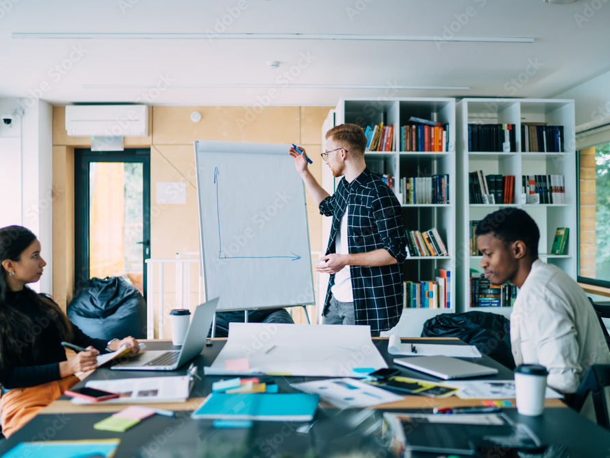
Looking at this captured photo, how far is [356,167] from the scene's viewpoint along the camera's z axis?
2.15 m

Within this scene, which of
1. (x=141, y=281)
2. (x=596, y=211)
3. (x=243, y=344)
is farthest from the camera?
(x=141, y=281)

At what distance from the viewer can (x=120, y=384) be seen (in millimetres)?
1247

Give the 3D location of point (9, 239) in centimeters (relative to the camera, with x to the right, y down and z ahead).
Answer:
(-108, 4, 173)

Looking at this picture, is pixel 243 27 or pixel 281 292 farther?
pixel 243 27

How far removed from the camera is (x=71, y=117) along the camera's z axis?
4.66m

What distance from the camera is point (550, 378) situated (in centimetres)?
119

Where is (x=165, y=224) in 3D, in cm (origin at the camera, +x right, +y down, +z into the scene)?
(-143, -4, 484)

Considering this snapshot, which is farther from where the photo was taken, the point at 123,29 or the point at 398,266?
the point at 123,29

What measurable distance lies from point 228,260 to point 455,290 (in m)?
2.60

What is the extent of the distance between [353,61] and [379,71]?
1.10 feet

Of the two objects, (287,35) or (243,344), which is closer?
(243,344)

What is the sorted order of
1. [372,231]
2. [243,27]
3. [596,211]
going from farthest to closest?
[596,211]
[243,27]
[372,231]

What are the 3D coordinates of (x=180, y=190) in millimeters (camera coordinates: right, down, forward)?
(-1277, -396, 4841)

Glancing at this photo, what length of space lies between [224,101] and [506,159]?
2.76 metres

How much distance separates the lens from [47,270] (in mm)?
4728

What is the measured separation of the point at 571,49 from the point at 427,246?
6.02 feet

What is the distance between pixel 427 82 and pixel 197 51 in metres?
2.00

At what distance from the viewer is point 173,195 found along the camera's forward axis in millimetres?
4843

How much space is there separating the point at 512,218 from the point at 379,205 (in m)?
0.69

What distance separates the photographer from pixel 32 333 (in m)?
1.68

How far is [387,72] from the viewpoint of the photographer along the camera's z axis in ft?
12.6

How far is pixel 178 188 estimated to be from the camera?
15.9 feet
